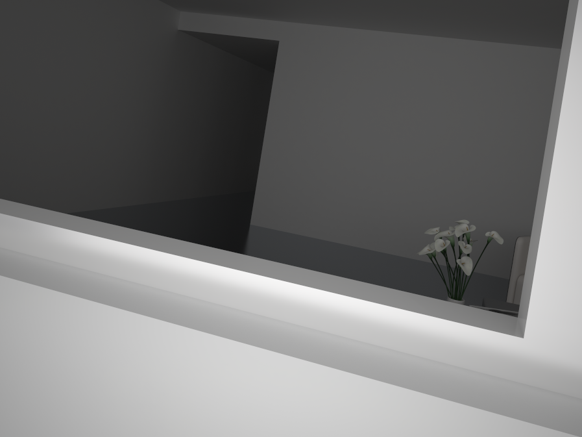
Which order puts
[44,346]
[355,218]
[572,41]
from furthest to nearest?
[355,218]
[44,346]
[572,41]

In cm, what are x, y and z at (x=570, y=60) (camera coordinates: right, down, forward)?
(38, -21, 74)

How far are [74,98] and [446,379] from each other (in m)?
5.59

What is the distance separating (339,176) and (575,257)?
591cm

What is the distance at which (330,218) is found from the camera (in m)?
6.73

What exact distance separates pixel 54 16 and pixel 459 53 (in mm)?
4168

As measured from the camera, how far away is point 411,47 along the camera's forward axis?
20.5 ft

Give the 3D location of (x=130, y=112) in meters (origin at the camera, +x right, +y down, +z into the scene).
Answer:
(-1.87, -1.23, 6.58)

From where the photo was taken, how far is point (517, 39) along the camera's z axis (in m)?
5.70

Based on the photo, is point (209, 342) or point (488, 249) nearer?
point (209, 342)

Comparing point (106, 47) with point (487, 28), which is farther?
point (106, 47)

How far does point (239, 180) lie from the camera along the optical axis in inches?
397

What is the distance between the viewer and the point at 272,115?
6.83 metres

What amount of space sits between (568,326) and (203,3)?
6.34 meters

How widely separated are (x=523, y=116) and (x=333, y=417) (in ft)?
18.1

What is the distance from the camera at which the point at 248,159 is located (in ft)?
33.7

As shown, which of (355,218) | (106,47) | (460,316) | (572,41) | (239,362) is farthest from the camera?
(355,218)

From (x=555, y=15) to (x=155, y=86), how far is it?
4.56 m

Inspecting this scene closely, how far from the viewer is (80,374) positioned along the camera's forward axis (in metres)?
1.41

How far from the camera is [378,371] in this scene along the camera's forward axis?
0.76m

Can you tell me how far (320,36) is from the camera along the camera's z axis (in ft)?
21.5

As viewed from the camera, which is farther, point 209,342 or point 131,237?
point 209,342

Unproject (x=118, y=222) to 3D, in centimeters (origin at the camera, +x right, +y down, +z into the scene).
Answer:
(-175, 3, 591)
